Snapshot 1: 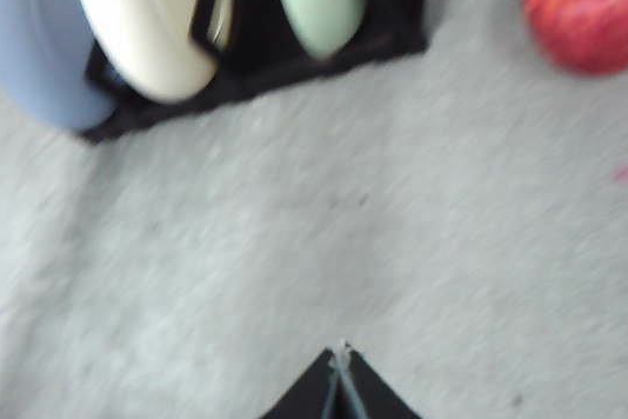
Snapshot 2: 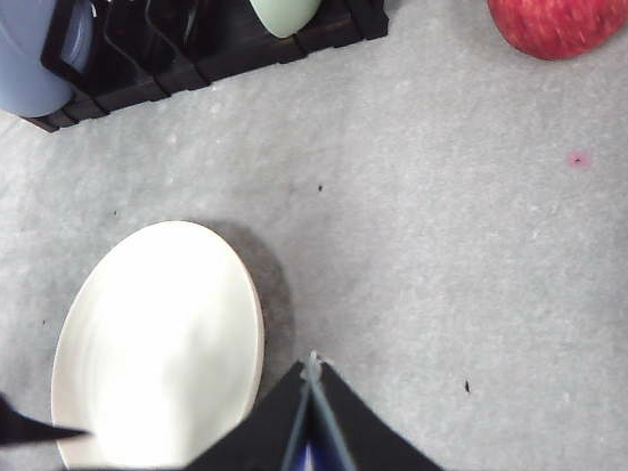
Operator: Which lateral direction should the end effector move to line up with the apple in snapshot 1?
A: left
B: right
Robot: B
